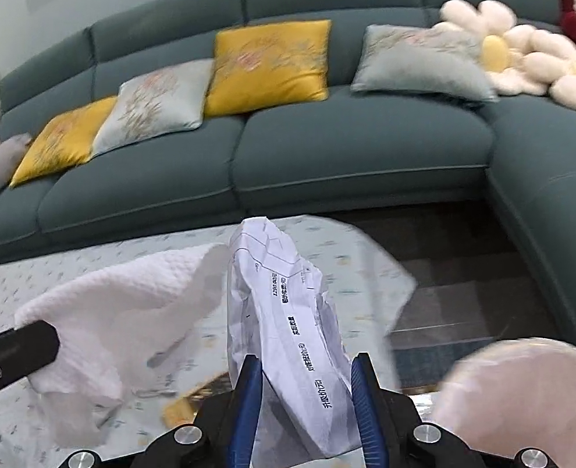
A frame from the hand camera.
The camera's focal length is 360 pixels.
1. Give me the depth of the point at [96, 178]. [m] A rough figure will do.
about 0.99 metres
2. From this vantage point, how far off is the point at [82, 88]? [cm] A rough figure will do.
about 134 centimetres
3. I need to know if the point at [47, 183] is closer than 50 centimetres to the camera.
no
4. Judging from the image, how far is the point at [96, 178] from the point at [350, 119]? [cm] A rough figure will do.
about 76 centimetres
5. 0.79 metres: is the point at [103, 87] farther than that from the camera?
yes
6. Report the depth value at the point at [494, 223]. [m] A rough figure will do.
about 1.10 metres
